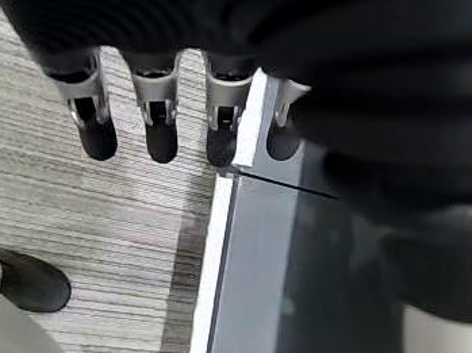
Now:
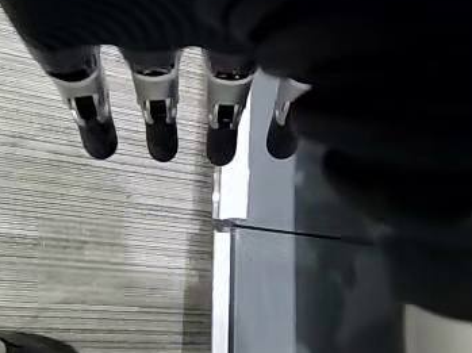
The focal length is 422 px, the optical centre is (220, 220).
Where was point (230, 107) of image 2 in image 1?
on the gripper
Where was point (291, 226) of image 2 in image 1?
[294, 180]
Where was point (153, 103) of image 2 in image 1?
on the gripper
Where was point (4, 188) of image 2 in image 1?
[3, 101]
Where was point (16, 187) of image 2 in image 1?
[16, 101]
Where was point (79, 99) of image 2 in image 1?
on the gripper
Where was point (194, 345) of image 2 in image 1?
[182, 286]
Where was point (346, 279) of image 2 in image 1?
[343, 241]
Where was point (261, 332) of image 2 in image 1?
[250, 281]
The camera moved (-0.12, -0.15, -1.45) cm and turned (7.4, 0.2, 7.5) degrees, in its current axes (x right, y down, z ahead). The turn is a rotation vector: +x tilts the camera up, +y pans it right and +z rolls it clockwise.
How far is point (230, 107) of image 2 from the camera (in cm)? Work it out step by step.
Match in image 1: it moves with the camera, so can't triangulate
Estimated depth ≈ 16.6 cm
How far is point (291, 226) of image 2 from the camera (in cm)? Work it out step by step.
Match in image 1: (294, 180)
Lens distortion: small
With the camera's turn undone = (294, 180) rotated by (-7.4, -0.2, -7.5) degrees = (290, 225)
Disparity in x = 290 − 291 = -1 px, too small to triangulate
Estimated depth ≈ 57.3 cm
